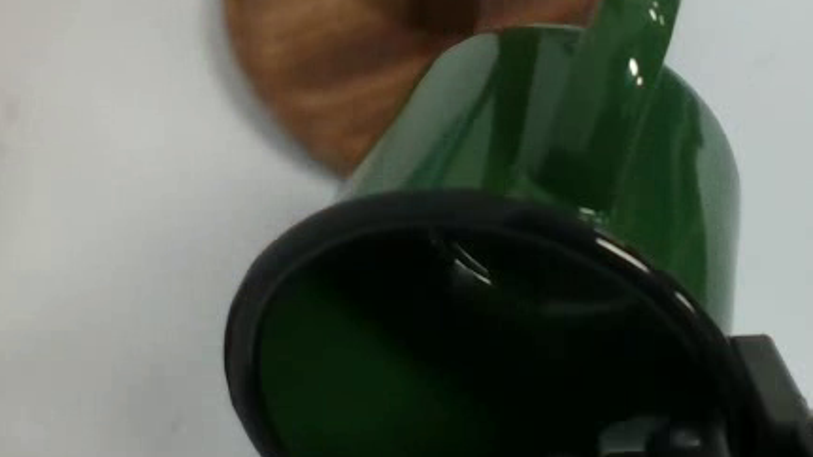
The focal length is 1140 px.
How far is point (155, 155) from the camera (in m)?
0.359
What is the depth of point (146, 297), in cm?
34.3
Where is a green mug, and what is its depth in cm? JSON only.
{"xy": [510, 289], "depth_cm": 24.4}
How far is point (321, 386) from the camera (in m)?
0.217
